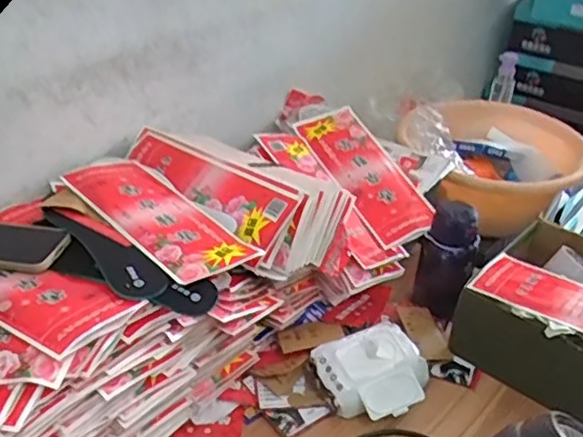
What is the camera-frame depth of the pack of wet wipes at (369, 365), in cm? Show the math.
Edges: (327, 392), (423, 357)
Actual size across the line of sight ≈ 14.4 cm
Size in the image = √((423 - 327)² + (392 - 357)²) = 102 px
Focal length ≈ 640 px
Distance = focal length · actual size / size in the image = 640 · 14.4 / 102 = 90.4 cm
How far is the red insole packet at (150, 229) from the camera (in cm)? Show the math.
Edges: (60, 178), (263, 254)
Actual size across the line of sight ≈ 28.2 cm
Size in the image = √((263 - 60)² + (254 - 178)²) = 217 px
Distance = focal length · actual size / size in the image = 640 · 28.2 / 217 = 83.2 cm
